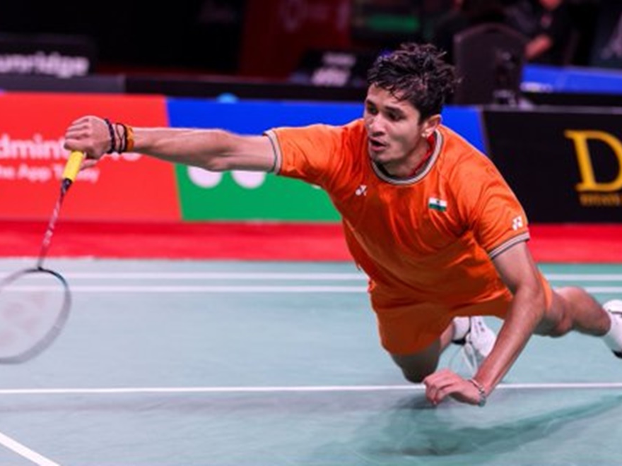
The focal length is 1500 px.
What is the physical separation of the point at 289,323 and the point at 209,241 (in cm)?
265

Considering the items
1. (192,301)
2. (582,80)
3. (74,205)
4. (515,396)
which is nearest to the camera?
(515,396)

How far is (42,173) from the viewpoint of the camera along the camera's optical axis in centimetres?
1032

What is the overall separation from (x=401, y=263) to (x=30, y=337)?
1524 millimetres

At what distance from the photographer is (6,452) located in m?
5.22

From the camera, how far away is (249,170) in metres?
5.11

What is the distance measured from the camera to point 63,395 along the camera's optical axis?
6045 mm

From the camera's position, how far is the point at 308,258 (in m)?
9.80

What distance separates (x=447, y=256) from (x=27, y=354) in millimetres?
1611

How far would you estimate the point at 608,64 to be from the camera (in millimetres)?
20320

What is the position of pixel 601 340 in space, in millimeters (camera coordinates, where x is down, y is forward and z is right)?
(539, 7495, 1452)

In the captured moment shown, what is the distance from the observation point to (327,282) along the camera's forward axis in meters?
8.87

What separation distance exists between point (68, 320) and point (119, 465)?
2.38m

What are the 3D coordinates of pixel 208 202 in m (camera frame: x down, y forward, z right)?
(-0.22, 10.69, -0.73)

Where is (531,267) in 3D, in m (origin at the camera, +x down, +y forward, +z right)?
(0.12, 5.07, 0.75)

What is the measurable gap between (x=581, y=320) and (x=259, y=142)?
1721 mm

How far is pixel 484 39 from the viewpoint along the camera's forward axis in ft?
38.8

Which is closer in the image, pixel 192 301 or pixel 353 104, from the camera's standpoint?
pixel 192 301

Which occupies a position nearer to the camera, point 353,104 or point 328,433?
point 328,433

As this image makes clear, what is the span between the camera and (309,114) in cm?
1079

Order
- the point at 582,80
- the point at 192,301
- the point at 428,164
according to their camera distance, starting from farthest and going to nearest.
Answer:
1. the point at 582,80
2. the point at 192,301
3. the point at 428,164

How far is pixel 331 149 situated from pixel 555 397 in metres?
1.77

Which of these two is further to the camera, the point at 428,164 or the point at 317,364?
the point at 317,364
